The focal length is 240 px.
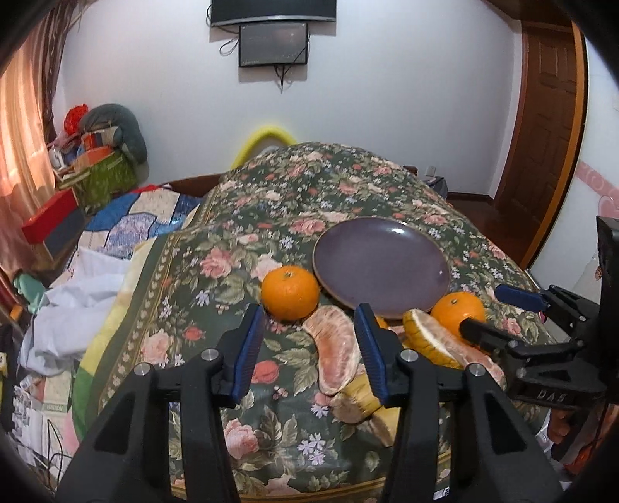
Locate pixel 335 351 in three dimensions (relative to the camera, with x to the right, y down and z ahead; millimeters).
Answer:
(23, 94, 206)

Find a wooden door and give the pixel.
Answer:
(549, 136)

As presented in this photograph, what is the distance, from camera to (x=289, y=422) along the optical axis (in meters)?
0.158

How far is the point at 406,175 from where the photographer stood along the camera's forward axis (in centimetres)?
67.1

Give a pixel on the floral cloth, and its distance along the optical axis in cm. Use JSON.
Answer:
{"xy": [232, 271], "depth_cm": 29.4}

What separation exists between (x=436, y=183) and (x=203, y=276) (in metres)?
1.650

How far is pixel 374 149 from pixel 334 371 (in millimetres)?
1625

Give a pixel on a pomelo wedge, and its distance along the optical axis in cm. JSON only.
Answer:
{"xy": [433, 341], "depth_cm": 17.0}

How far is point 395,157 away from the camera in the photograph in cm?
158.9

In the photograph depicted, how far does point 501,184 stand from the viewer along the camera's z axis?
1.683 m

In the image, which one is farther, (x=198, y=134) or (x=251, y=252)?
(x=198, y=134)

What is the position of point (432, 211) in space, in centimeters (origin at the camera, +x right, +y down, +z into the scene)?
(26.9, -8.5, 47.3)

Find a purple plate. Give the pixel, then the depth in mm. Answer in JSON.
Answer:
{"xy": [381, 267], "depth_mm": 321}

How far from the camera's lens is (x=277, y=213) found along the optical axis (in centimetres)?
46.7

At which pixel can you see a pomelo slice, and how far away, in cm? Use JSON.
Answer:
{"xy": [333, 356], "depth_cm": 20.2}

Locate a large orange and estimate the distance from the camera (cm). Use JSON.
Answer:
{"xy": [459, 310], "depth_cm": 20.3}

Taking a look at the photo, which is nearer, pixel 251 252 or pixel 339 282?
pixel 339 282

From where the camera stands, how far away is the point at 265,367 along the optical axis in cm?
19.8

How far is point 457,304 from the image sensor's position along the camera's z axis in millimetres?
209

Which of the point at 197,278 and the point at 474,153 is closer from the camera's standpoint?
the point at 197,278

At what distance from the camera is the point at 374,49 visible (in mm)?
1067

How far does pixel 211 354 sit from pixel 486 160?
245.9 cm

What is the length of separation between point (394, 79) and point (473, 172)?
3.795 ft
